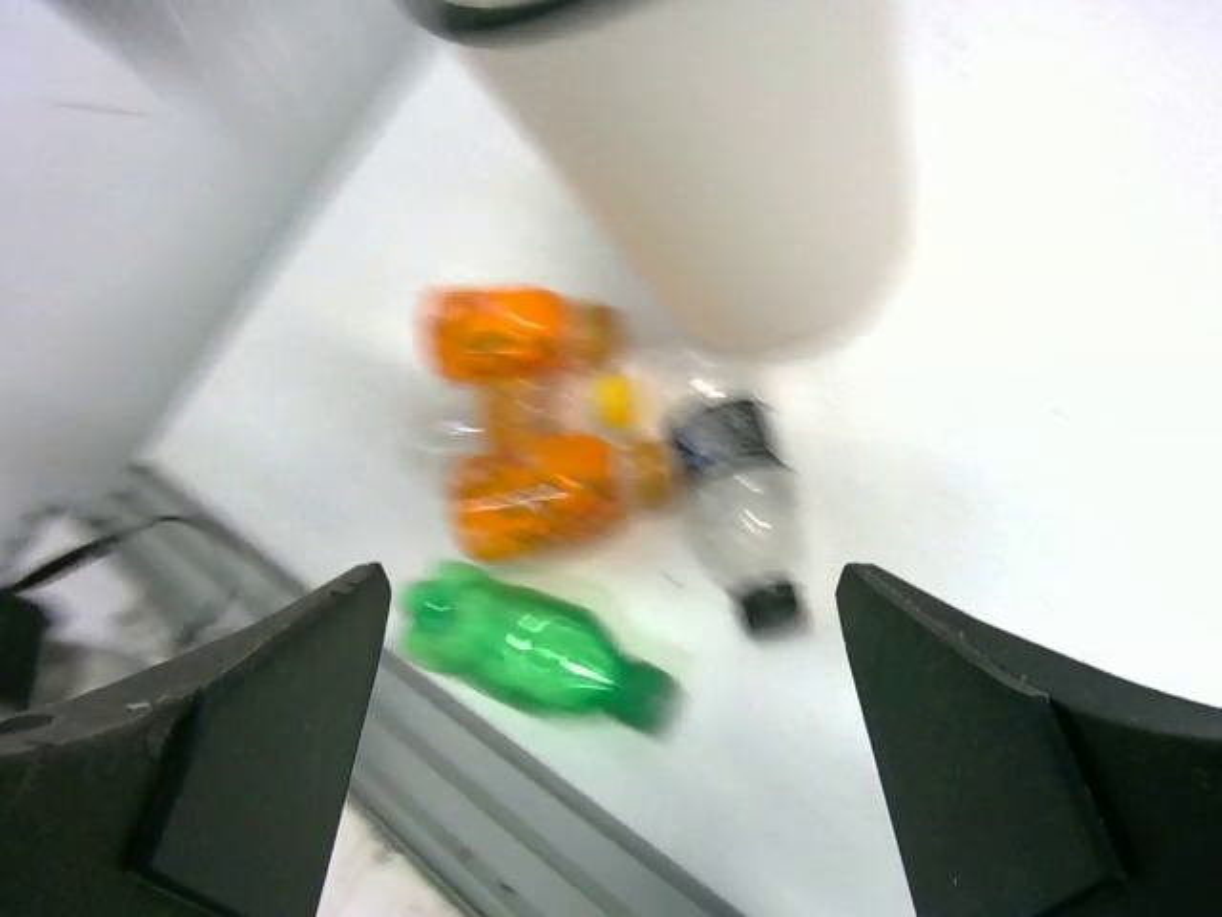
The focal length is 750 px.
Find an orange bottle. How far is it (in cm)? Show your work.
Pixel: (558, 495)
Edges: (453, 516), (670, 463)
Span in the image = √((670 − 453)² + (516 − 463)²) = 223 px
True span ≈ 11.7 cm
Distance = focal length × true span / span in the image = 750 × 11.7 / 223 = 39.3 cm
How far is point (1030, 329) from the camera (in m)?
0.37
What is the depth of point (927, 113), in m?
0.46
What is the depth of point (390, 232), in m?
0.67
